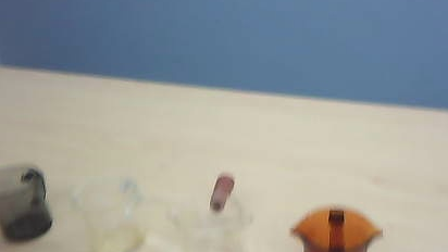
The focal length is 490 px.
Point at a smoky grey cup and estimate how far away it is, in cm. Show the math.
Location: (17, 204)
Opposite edges: (6, 167), (20, 241)
Apparent size = √((20 - 6)² + (241 - 167)²) = 75 px
Actual size ≈ 8.0 cm
Depth = focal length · actual size / apparent size = 490 · 8.0 / 75 = 52.3 cm
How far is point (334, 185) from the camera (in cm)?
54.7
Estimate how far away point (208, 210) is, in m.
0.525
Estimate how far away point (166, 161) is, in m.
0.618
